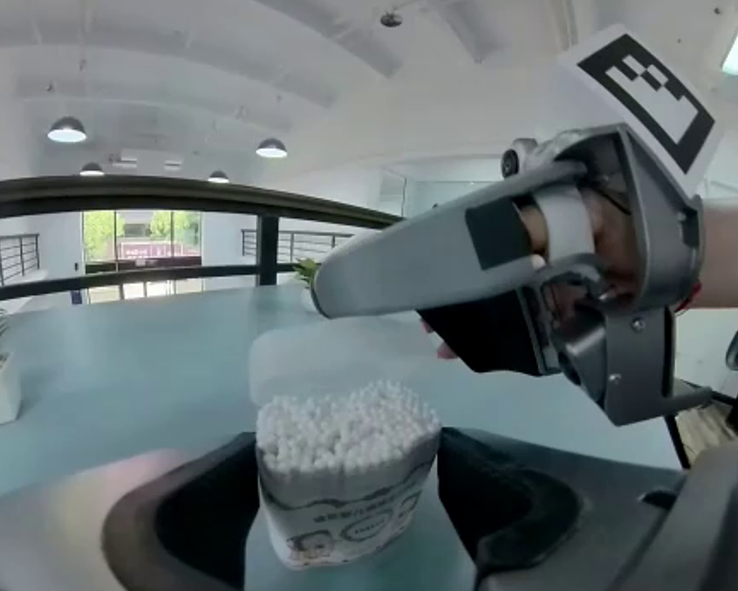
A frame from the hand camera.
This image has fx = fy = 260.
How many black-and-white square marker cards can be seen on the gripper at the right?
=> One
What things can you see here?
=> There is an open container of cotton swabs, a pale blue-green table, grey and black grippers, a hand, potted plants, a dark railing, hanging lamps and windows.
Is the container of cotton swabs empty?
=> No
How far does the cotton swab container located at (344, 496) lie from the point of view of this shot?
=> Somewhere near 0.069 metres.
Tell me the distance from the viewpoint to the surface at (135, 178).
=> 0.422 metres.
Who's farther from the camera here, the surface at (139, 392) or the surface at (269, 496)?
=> Farther: the surface at (139, 392)
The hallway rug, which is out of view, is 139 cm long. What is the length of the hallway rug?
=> 139 cm
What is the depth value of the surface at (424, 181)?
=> Approximately 5.032 metres.
